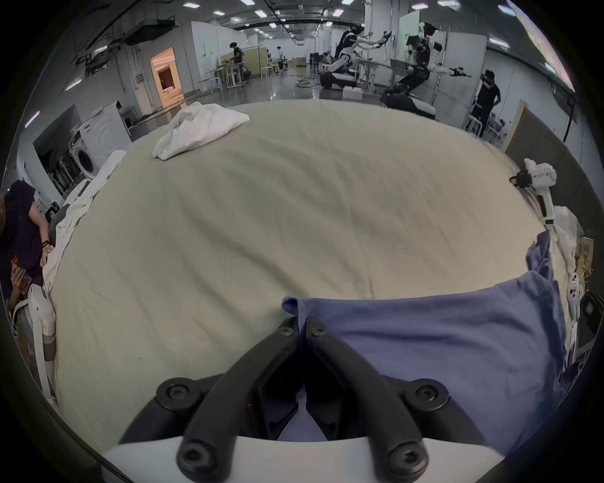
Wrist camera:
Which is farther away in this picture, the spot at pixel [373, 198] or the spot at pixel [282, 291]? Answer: The spot at pixel [373, 198].
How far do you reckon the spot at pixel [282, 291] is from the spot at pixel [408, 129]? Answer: 50.8 cm.
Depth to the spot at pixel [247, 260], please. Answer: 15.8 cm.
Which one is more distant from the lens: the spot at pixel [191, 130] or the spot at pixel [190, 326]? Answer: The spot at pixel [191, 130].
